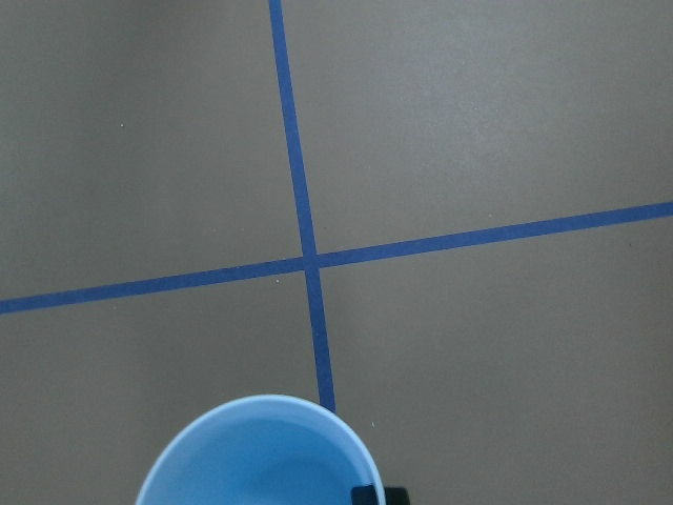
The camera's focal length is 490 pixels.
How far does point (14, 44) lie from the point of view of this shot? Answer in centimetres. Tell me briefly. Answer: Around 40.5 cm.
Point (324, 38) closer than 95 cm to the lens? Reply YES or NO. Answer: YES.
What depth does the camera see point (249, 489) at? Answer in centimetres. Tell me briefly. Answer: Depth: 22.0 cm.
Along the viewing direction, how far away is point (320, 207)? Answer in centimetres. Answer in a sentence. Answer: I'd estimate 35.0 cm.
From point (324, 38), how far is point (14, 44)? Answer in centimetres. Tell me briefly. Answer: Straight line: 26.2 cm.
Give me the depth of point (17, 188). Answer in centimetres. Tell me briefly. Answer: 37.1 cm or so.
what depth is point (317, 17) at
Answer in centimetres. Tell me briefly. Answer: Depth: 39.0 cm.
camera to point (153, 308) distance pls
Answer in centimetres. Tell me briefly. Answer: Around 34.0 cm.
